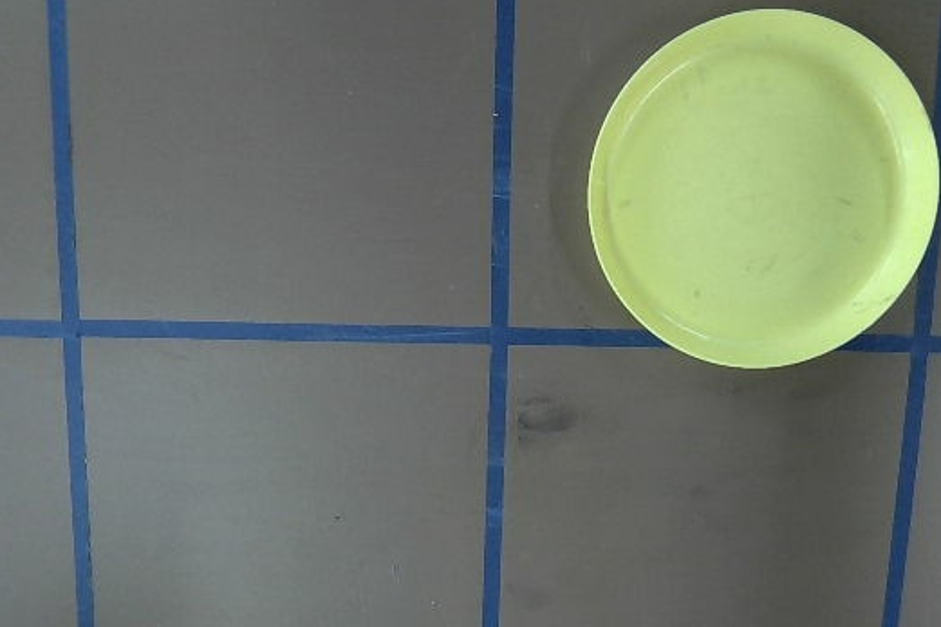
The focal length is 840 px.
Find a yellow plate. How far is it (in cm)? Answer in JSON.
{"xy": [764, 187], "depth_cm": 45.6}
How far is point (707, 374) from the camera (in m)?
0.476
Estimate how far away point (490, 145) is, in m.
0.458
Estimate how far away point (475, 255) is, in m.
0.467
